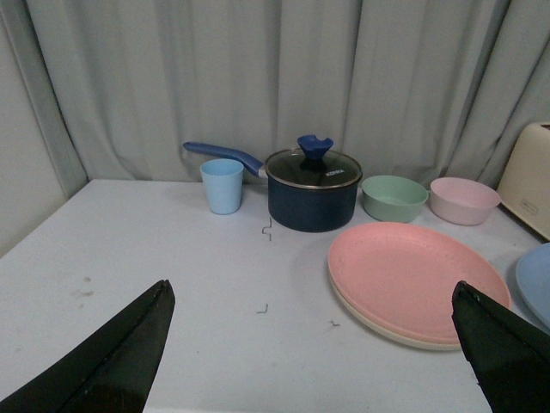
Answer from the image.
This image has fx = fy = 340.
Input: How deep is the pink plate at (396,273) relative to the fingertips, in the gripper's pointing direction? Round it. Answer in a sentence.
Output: The along-axis distance from the fingertips to the pink plate at (396,273) works out to 30 centimeters.
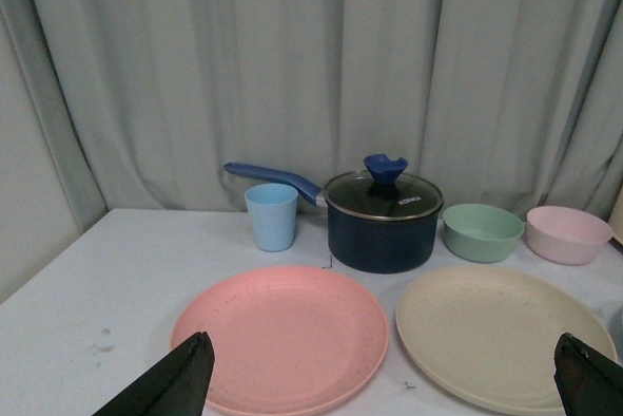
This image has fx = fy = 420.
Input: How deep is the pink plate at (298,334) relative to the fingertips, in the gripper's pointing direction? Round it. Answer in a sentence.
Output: The along-axis distance from the fingertips to the pink plate at (298,334) works out to 28 centimeters.
